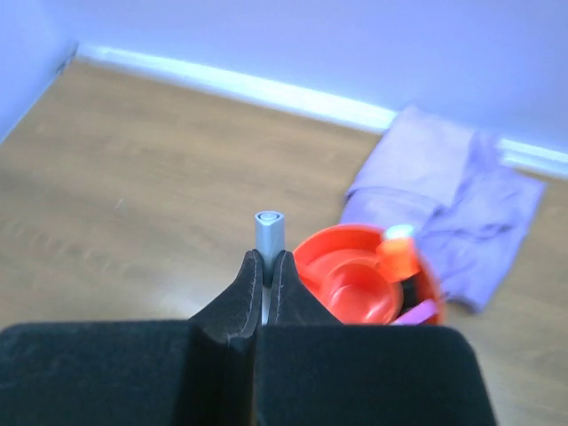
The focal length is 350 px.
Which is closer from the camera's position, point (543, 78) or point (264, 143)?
point (543, 78)

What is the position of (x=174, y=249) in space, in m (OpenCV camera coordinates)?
(-0.146, 0.046, 0.453)

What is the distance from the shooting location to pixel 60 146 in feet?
1.793

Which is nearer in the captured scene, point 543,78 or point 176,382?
point 176,382

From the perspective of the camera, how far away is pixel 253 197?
47.8 cm

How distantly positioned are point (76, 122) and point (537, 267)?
2.275ft

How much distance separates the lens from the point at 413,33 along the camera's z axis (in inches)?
16.12

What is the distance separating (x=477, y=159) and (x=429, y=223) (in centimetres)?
12.4

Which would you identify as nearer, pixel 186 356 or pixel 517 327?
pixel 186 356

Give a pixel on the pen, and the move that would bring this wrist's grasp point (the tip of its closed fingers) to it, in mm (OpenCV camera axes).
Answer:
[268,229], offset (-1, -14, -17)

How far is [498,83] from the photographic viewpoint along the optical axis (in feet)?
1.388

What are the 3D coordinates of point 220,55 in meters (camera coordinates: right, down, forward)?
(-0.107, -0.258, 0.561)

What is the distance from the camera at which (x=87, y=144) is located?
0.544 m

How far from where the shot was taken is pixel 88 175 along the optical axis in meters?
0.517

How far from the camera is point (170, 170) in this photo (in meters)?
0.508

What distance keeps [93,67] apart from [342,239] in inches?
22.08

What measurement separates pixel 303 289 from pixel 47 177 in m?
0.564

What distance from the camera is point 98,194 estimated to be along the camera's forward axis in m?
0.500
